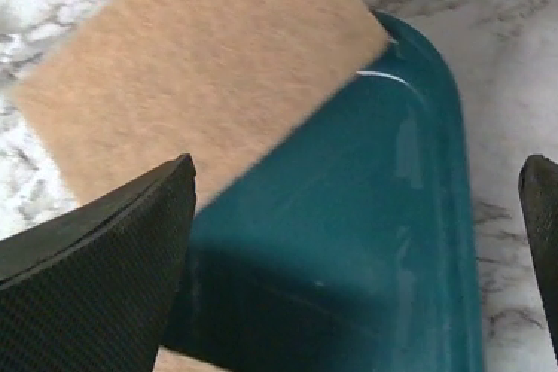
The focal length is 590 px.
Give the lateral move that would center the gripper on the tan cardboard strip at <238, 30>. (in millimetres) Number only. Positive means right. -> -48
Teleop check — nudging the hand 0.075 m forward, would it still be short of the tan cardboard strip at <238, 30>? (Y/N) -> Y
